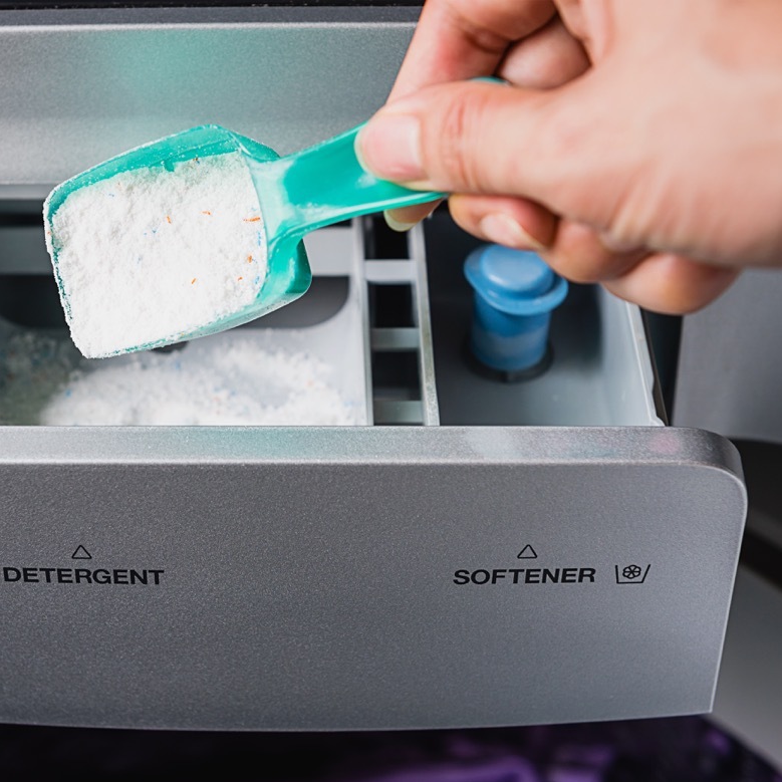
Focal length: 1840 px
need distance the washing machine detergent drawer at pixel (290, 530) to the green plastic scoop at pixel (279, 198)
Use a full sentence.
The distance of the washing machine detergent drawer at pixel (290, 530) from the green plastic scoop at pixel (279, 198) is about 8.4 cm.

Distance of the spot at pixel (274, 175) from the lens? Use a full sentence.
From where the picture was taken, the spot at pixel (274, 175) is about 46.3 cm away.

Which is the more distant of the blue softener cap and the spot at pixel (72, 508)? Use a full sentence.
Given the blue softener cap and the spot at pixel (72, 508), the farther one from the lens is the blue softener cap.

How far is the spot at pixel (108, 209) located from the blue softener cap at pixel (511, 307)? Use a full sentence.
The 3D distance between the spot at pixel (108, 209) and the blue softener cap at pixel (511, 307) comes to 12.4 cm.

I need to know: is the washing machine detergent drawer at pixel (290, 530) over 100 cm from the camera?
Nope.

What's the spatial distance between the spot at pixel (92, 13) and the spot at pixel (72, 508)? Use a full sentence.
The real-world distance between the spot at pixel (92, 13) and the spot at pixel (72, 508) is approximately 14.0 cm.

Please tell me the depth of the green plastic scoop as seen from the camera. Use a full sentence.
The depth at the green plastic scoop is 46.4 cm.

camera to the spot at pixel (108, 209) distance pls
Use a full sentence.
The spot at pixel (108, 209) is at a depth of 47.9 cm.

